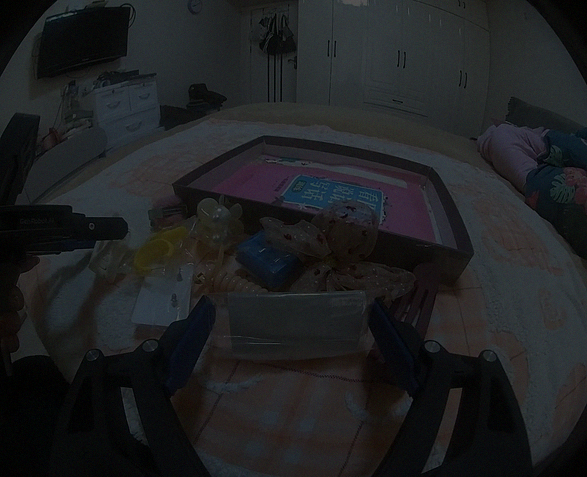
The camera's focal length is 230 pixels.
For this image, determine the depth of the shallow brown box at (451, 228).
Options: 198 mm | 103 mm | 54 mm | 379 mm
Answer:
198 mm
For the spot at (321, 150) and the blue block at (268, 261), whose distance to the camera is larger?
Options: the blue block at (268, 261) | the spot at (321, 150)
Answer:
the spot at (321, 150)
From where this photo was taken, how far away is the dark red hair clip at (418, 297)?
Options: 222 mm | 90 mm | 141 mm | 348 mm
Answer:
141 mm
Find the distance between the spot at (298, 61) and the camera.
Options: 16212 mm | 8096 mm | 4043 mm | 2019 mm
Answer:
2019 mm
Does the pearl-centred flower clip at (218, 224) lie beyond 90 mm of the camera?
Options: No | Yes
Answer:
Yes
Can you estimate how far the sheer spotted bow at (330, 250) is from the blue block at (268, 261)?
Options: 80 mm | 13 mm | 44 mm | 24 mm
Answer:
44 mm
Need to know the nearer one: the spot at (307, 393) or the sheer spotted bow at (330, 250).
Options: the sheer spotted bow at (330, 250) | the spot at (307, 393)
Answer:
the spot at (307, 393)
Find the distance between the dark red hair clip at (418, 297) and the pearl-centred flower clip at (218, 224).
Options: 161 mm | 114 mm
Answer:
161 mm
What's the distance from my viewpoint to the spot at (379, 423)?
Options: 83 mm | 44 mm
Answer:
83 mm
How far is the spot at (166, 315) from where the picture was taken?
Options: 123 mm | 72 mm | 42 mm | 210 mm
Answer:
123 mm
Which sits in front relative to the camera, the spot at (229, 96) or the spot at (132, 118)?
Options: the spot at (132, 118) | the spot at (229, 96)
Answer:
the spot at (132, 118)
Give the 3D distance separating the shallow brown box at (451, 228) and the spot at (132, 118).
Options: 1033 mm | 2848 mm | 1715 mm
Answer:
1715 mm
